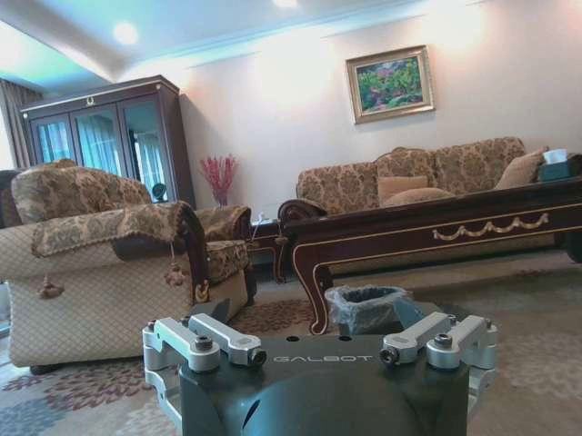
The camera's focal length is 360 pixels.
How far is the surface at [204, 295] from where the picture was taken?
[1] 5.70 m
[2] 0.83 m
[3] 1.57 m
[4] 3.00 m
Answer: [3] 1.57 m
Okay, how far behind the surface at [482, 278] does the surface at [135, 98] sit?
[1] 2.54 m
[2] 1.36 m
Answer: [2] 1.36 m
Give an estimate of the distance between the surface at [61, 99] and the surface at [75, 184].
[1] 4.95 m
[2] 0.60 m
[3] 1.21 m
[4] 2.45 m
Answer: [4] 2.45 m
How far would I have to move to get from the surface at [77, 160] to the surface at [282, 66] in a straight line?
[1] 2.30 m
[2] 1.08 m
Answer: [1] 2.30 m
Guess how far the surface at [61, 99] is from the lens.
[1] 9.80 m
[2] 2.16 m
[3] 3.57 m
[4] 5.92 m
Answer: [3] 3.57 m
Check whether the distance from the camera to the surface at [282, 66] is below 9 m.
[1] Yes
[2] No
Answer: [1] Yes
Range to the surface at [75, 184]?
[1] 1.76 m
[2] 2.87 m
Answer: [1] 1.76 m
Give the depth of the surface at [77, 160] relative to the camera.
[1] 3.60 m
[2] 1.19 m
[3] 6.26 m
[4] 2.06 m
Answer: [1] 3.60 m
